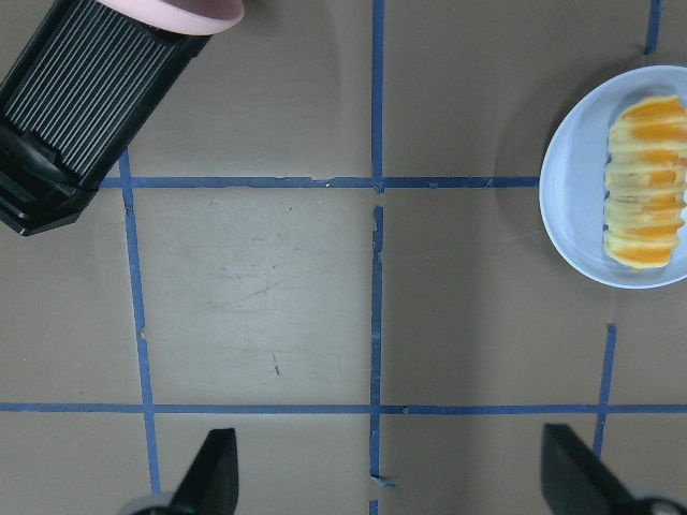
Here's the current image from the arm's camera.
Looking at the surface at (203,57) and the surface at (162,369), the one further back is the surface at (162,369).
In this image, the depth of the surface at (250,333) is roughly 50.8 cm.
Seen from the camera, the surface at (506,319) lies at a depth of 50.3 cm.
